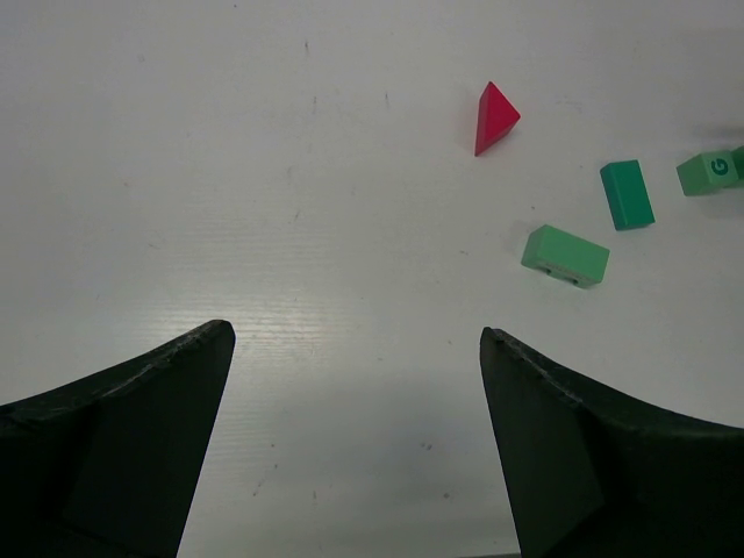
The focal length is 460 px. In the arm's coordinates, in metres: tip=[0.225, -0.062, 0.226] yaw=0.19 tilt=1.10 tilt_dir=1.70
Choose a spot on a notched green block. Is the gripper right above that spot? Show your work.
Notched green block: at (709, 173)
Spot straight below the gripper: (331, 362)
Gap right in the picture ≈ 0.324 m
Gap up in the picture ≈ 0.166 m
Picture right, in the arm's axes = (cos(yaw), sin(yaw)) = (cos(0.19), sin(0.19)) = (0.982, 0.189)
Picture up, in the arm's axes = (-sin(yaw), cos(yaw)) = (-0.189, 0.982)
Move = gap right · picture right + gap up · picture up = 0.324 · (0.982, 0.189) + 0.166 · (-0.189, 0.982) = (0.287, 0.224) m
Goal = tip + move = (0.225, -0.062) + (0.287, 0.224) = (0.512, 0.162) m
Distance to move = √(0.287² + 0.224²) = 0.364 m
Lined up (within 0.02 m)? 0.364 ≥ 0.02, so no
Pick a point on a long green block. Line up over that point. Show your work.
Long green block: at (570, 258)
Spot straight below the gripper: (331, 362)
Gap right in the picture ≈ 0.187 m
Gap up in the picture ≈ 0.083 m
Picture right, in the arm's axes = (cos(yaw), sin(yaw)) = (cos(0.19), sin(0.19)) = (0.982, 0.189)
Picture up, in the arm's axes = (-sin(yaw), cos(yaw)) = (-0.189, 0.982)
Move = gap right · picture right + gap up · picture up = 0.187 · (0.982, 0.189) + 0.083 · (-0.189, 0.982) = (0.168, 0.117) m
Goal = tip + move = (0.225, -0.062) + (0.168, 0.117) = (0.393, 0.055) m
Distance to move = √(0.168² + 0.117²) = 0.205 m
Lined up already (within 0.02 m)? 0.205 ≥ 0.02, so no
